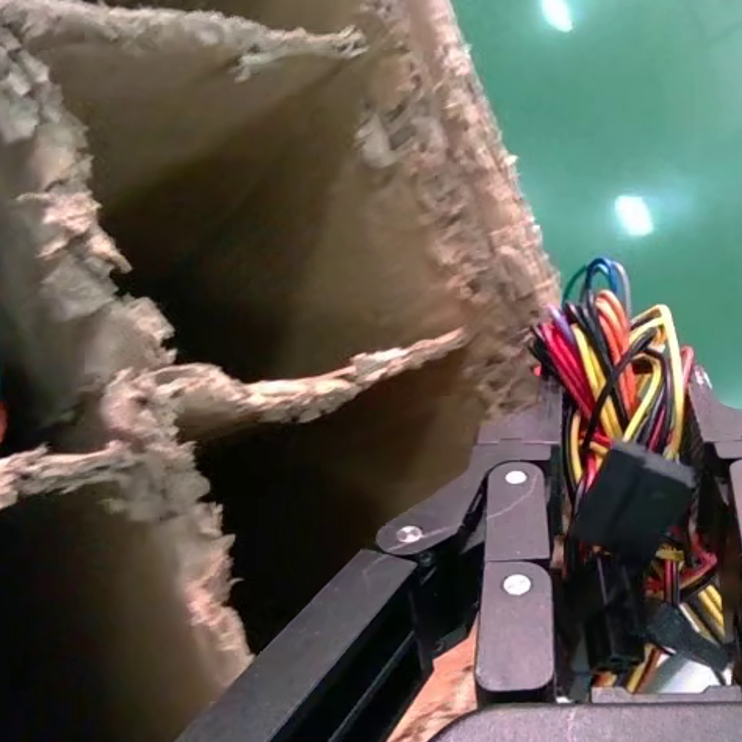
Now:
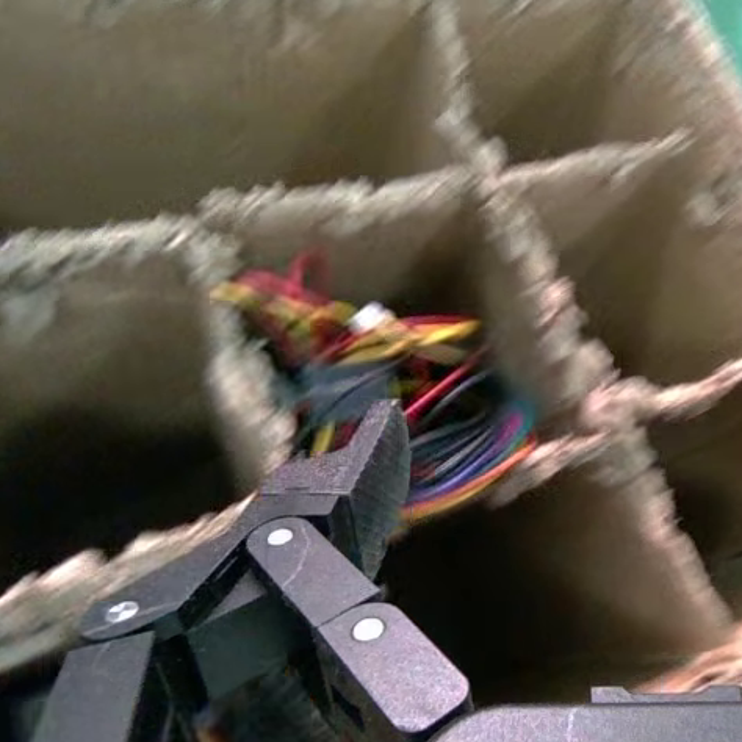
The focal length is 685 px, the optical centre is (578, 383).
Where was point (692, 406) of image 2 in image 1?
[305, 406]
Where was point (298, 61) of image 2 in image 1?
out of view
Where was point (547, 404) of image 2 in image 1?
[69, 381]
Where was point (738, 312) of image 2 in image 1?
[406, 287]
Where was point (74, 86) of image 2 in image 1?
out of view
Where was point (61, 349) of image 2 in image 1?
out of view
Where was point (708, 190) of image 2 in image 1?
[382, 120]
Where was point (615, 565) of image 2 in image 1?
[146, 636]
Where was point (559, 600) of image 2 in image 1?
[92, 663]
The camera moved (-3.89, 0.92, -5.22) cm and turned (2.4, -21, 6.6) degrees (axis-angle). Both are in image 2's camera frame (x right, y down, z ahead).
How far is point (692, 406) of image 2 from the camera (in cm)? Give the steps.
Match in image 1: (305, 406)
Lens distortion: small
Corrected for the turn = (305, 406) rotated by (-2.4, 21, -6.6) degrees = (574, 448)
Disparity in x = 574 - 692 = -118 px
Pixels from centre = 574 - 578 = -4 px
Depth = (focal length * move right - pixels from centre * move ahead) / disparity = (685 * (-3.89) - (-4) * (-5.22)) / (-118) = (-2664.65 - 20.88) / (-118) = -2685.53 / (-118) = 22.8 cm
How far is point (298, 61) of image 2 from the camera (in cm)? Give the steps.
Match in image 1: out of view, so can't triangulate
Estimated depth ≈ 20.3 cm
